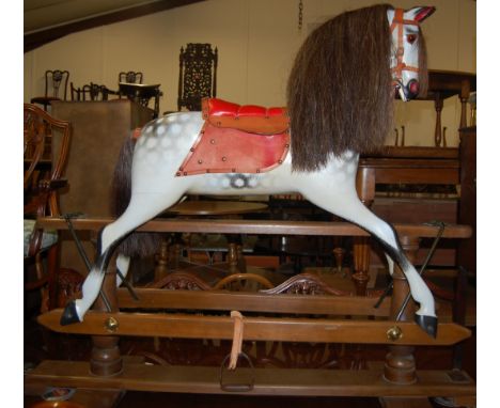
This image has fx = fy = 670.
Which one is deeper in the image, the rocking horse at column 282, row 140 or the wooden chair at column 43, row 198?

wooden chair

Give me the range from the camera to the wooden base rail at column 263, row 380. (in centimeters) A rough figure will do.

176

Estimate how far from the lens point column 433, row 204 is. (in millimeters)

2954

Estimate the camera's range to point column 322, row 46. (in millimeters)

1647

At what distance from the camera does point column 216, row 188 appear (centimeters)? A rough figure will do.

173

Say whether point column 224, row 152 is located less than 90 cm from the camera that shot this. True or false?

false

